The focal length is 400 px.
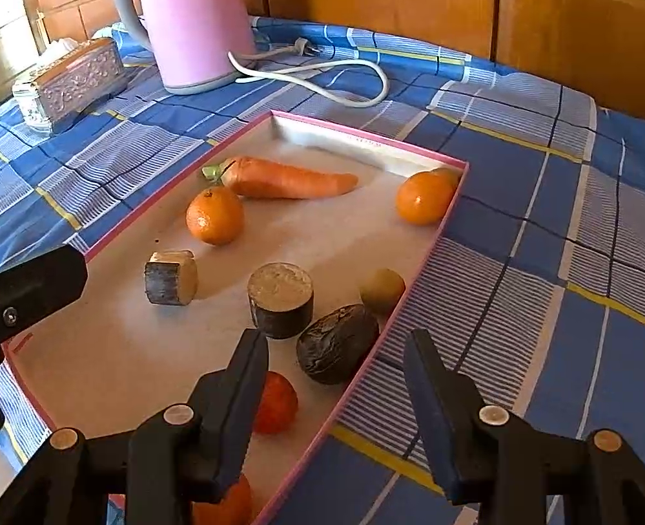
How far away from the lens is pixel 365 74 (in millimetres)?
444

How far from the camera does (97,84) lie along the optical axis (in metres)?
0.500

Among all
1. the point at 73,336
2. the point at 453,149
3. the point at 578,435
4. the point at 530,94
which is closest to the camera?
the point at 578,435

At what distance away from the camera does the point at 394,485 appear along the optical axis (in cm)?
15.9

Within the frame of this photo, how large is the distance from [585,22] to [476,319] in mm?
389

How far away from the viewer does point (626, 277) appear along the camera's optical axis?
224 mm

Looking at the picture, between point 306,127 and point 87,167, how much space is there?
0.254 m

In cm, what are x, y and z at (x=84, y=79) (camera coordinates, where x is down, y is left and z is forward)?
(-26.8, 36.5, 47.6)

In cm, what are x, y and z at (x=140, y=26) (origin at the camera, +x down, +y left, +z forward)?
(-33.8, 27.2, 46.2)

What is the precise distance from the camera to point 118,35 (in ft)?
2.436

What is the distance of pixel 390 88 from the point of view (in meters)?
0.411

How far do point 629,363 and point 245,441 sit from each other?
0.226m

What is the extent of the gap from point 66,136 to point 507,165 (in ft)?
1.804

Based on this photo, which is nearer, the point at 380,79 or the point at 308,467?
the point at 308,467

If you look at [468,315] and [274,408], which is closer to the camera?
[274,408]

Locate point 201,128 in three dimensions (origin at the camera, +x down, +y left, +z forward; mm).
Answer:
(-141, 131, 395)

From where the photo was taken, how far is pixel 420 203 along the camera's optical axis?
0.839 feet

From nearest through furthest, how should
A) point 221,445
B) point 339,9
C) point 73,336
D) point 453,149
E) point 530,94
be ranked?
point 221,445
point 73,336
point 453,149
point 530,94
point 339,9

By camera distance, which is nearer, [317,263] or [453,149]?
[317,263]

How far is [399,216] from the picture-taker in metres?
0.276

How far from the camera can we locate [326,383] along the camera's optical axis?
0.603ft

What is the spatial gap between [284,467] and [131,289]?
154 mm

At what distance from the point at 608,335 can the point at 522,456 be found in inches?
7.64
